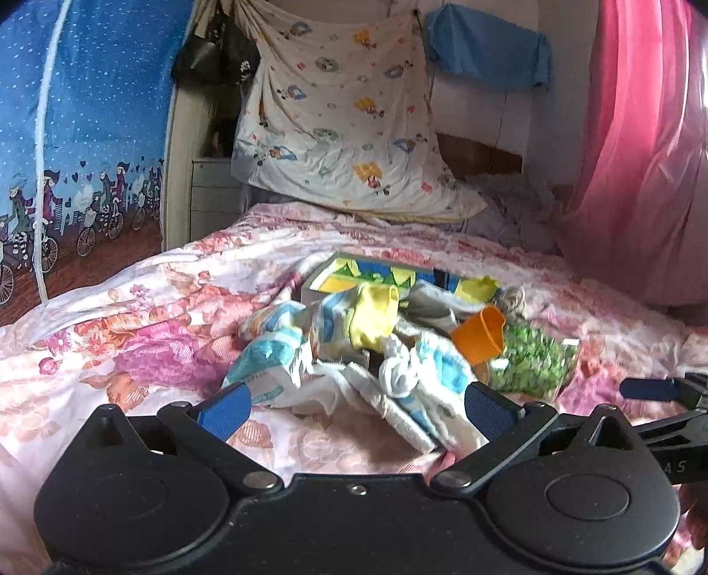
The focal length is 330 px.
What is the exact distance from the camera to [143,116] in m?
0.847

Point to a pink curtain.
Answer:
[637, 146]

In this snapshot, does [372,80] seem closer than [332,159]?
No

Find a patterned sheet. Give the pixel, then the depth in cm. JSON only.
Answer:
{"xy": [349, 132], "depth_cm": 137.2}

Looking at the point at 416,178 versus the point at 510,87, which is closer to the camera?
the point at 416,178

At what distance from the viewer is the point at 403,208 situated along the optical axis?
47.61 inches

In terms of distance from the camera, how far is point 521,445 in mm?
71

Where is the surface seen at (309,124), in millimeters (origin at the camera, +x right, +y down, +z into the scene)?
(-222, -827, 1339)

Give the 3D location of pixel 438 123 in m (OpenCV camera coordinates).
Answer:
(0.465, -1.064, 1.681)

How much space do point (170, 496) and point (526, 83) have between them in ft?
7.272

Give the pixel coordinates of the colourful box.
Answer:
[376, 276]

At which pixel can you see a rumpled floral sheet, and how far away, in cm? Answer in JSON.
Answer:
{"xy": [146, 327], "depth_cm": 30.4}

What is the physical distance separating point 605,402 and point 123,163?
1.344 meters

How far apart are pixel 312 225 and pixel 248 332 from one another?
2.551ft

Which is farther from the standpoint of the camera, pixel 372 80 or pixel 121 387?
pixel 372 80

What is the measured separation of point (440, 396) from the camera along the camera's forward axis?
230mm

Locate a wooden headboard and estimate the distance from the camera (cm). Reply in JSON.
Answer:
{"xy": [482, 159], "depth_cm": 172.1}

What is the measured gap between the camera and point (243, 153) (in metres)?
1.163

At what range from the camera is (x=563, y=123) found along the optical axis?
131.2 cm

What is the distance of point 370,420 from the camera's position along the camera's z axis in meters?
0.250

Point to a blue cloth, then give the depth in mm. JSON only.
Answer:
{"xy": [486, 48], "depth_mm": 1396}

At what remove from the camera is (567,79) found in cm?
120.1

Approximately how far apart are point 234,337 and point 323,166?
1.040 meters
